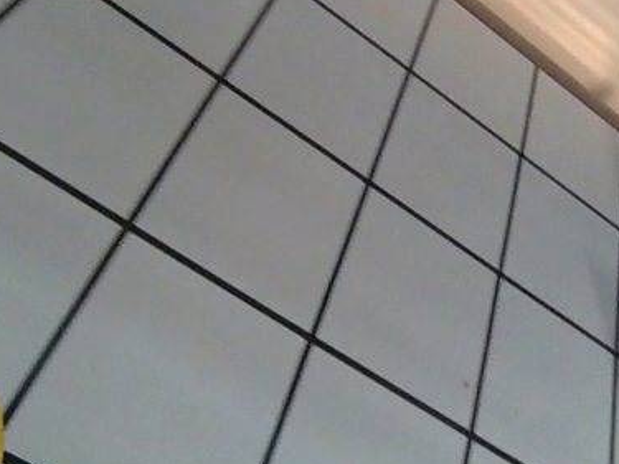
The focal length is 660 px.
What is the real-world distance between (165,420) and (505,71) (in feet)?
1.149

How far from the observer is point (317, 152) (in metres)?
0.356

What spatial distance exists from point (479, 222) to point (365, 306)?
109 mm

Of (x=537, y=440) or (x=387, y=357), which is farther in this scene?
(x=537, y=440)

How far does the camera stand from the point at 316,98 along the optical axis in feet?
1.213

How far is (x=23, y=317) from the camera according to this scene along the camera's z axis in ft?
0.824

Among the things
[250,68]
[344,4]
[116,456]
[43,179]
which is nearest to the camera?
[116,456]

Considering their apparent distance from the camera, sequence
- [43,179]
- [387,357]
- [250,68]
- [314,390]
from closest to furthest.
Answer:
[43,179] → [314,390] → [387,357] → [250,68]

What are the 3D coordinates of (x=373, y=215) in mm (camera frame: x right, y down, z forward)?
(35, -10, 359)

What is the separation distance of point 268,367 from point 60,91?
0.511 feet

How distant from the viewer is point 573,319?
0.411m

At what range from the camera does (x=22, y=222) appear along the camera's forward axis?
0.263m

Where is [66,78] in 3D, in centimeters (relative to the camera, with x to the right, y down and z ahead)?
(-11.2, -7.1, 29.5)

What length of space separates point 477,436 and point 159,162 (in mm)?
210

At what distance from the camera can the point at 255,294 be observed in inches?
12.01

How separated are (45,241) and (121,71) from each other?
0.095m

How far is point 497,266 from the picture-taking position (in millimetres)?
394

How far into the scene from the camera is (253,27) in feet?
1.198

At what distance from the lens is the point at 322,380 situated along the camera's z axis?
1.007ft

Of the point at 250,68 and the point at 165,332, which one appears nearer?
the point at 165,332

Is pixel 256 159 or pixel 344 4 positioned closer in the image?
pixel 256 159

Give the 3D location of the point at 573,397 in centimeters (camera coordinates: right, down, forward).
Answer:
(15.2, 9.4, 38.5)

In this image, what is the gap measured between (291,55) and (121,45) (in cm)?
10.0
